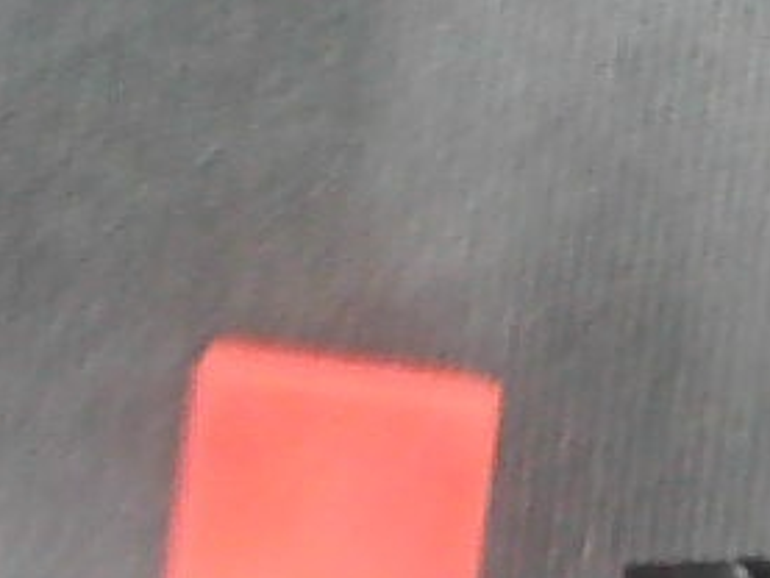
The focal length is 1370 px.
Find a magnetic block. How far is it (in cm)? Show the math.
Position in the image: (334, 476)
Edge pixels: (176, 503), (482, 546)
Size in the image = √((482 − 176)² + (546 − 503)²) = 309 px
Real size ≈ 3.3 cm
Depth = focal length × real size ÷ size in the image = 1370 × 3.3 ÷ 309 = 14.6 cm
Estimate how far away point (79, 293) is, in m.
0.179
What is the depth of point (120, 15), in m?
0.180
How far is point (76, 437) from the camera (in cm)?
17.9
